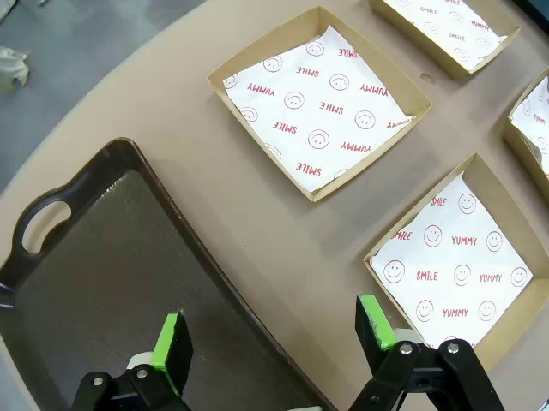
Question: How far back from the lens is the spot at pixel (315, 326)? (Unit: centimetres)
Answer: 23.2 cm

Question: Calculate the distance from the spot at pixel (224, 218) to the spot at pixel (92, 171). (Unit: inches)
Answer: 5.5 in

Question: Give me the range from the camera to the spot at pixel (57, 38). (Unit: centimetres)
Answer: 125.7 cm

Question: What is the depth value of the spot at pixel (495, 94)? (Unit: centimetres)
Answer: 24.5 cm

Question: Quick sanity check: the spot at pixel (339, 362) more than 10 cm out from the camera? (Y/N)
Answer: Y

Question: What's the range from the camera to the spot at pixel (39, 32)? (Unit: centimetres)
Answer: 129.9 cm

